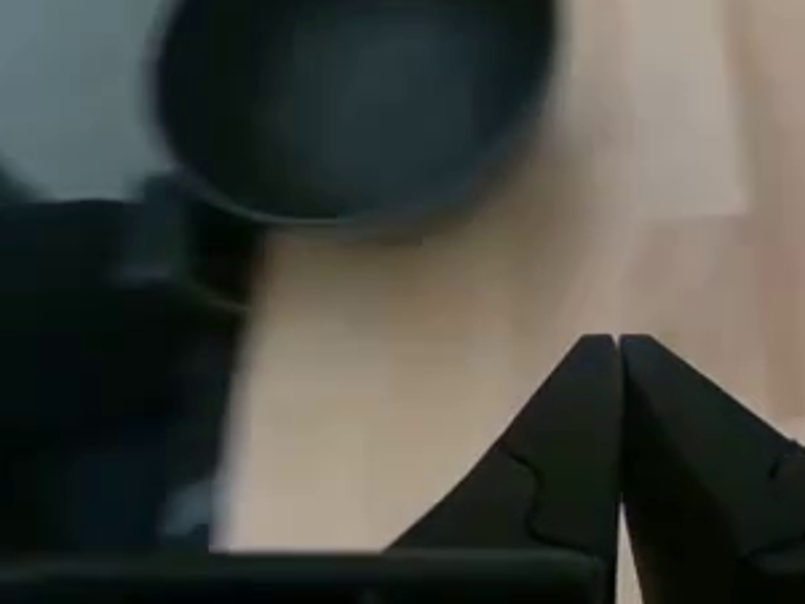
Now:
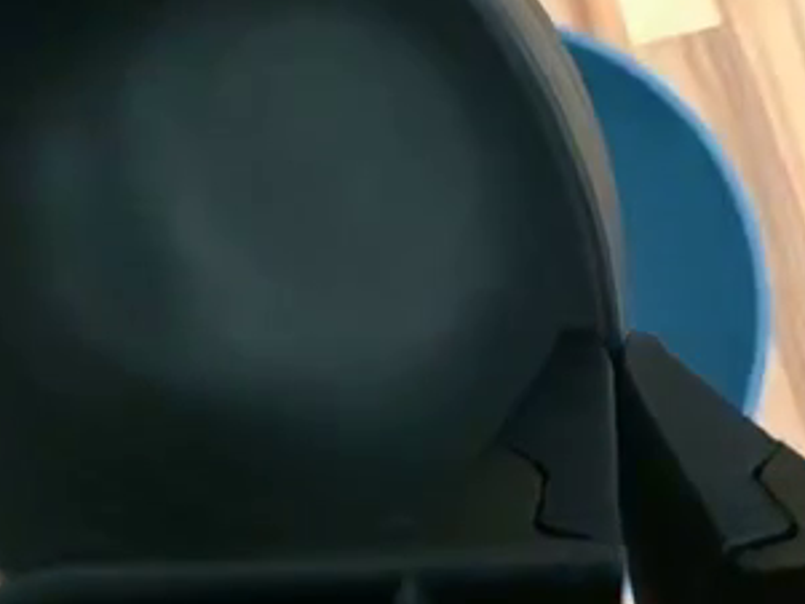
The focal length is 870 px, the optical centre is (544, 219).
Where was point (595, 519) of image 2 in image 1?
on the gripper
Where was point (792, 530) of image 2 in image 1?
on the gripper
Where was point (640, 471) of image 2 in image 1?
on the gripper
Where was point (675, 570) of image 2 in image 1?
on the gripper
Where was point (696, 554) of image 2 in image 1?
on the gripper
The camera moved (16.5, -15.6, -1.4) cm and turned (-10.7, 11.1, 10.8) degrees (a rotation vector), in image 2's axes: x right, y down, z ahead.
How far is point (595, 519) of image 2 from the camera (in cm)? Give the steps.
In image 1: it moves with the camera, so can't triangulate
Depth by eye ≈ 6.2 cm
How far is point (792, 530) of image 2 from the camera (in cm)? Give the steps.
In image 1: it moves with the camera, so can't triangulate
Depth by eye ≈ 6.1 cm
